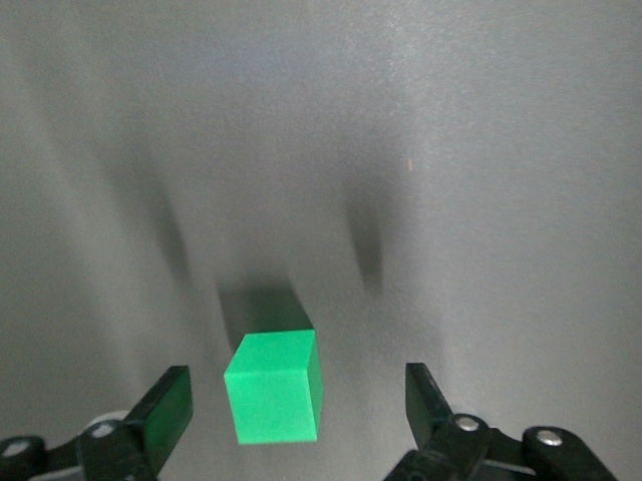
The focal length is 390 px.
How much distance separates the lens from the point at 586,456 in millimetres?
92

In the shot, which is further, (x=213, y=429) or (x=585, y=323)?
(x=213, y=429)

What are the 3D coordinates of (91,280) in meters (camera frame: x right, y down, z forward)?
(-0.111, 0.017, 0.184)

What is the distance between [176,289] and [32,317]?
77 millimetres

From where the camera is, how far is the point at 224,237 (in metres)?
0.176

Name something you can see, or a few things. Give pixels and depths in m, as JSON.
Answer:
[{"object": "green cube", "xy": [273, 386], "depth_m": 0.155}]

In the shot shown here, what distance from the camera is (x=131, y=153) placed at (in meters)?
0.168

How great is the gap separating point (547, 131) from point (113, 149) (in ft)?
0.598

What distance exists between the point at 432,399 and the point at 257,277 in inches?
3.67

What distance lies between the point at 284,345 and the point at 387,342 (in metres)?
0.049

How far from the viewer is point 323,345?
18.6 cm

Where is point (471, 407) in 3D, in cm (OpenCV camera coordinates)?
(7.2, 8.0, 18.9)

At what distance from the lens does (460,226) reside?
0.550ft

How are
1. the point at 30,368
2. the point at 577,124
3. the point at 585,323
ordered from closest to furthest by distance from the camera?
the point at 577,124 → the point at 585,323 → the point at 30,368

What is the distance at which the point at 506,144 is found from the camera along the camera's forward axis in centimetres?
15.8

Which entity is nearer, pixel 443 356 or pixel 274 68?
pixel 274 68

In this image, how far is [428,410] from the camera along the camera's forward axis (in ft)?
0.386

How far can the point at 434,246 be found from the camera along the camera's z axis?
17.1 cm
